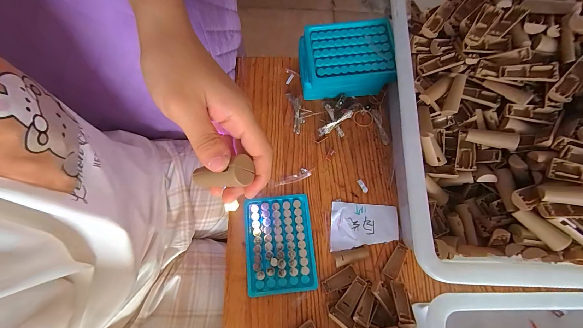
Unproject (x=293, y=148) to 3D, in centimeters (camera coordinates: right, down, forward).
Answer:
(0.3, -2.6, 42.7)

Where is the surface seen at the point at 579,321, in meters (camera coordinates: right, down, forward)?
(0.397, 0.217, 0.357)

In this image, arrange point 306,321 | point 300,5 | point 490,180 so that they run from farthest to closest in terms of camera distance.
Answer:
point 300,5, point 306,321, point 490,180

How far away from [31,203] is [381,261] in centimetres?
39.0

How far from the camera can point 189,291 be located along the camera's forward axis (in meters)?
0.382

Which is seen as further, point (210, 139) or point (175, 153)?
point (175, 153)

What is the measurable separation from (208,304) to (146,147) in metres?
0.260

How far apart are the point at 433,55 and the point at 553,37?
113 millimetres

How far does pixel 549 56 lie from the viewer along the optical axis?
281 millimetres

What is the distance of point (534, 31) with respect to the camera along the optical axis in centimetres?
28.1

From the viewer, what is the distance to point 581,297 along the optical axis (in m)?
0.259

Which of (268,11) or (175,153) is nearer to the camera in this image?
(175,153)

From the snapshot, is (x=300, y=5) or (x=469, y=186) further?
(x=300, y=5)

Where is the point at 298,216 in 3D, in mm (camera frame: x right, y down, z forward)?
(11, 77, 381)

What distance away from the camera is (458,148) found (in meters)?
0.316

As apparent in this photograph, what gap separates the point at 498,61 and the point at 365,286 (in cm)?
31.3

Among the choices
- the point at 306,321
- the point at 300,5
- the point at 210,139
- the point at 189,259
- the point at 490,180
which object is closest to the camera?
the point at 210,139

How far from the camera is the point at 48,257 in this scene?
0.239 m

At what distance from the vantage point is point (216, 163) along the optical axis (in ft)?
0.560

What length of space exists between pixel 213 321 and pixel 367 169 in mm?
325

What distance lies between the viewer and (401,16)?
1.151 ft

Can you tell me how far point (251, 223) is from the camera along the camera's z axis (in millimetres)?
377

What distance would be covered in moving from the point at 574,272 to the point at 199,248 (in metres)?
0.470
